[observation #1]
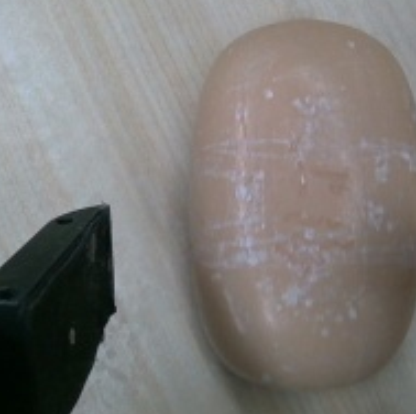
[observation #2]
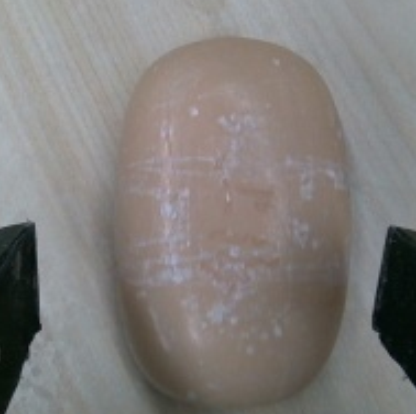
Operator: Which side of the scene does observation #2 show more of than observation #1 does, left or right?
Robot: Right
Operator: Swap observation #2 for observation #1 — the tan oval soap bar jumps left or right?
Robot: Right
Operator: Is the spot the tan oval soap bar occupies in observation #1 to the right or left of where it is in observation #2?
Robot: Right
